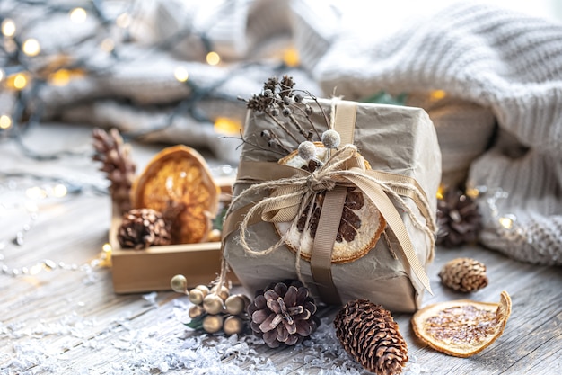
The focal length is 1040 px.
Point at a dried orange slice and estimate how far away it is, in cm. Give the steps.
Location: (350, 224)
Edges: (278, 162), (370, 249)
Size in pixels = √((370 - 278)² + (249 - 162)²) = 127 px
True size ≈ 8.7 cm
Distance from the camera = focal length · true size / size in pixels = 1040 · 8.7 / 127 = 71.2 cm
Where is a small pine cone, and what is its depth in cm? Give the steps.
Location: (115, 165)
Edges: (104, 130), (127, 210)
Size in pixels = √((127 - 104)² + (210 - 130)²) = 83 px
True size ≈ 7.1 cm
Distance from the camera = focal length · true size / size in pixels = 1040 · 7.1 / 83 = 89.0 cm
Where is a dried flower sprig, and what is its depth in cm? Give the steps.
Location: (285, 112)
Edges: (264, 83), (310, 141)
Size in pixels = √((310 - 264)² + (141 - 83)²) = 74 px
True size ≈ 5.2 cm
Distance from the camera = focal length · true size / size in pixels = 1040 · 5.2 / 74 = 73.1 cm
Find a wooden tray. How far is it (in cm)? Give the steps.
Location: (164, 263)
Edges: (111, 267), (221, 258)
Size in pixels = √((221 - 111)² + (267 - 258)²) = 110 px
True size ≈ 8.5 cm
Distance from the camera = focal length · true size / size in pixels = 1040 · 8.5 / 110 = 80.4 cm
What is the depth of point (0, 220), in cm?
93.3
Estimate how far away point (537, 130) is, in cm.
83.1
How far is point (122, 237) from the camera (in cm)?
79.5
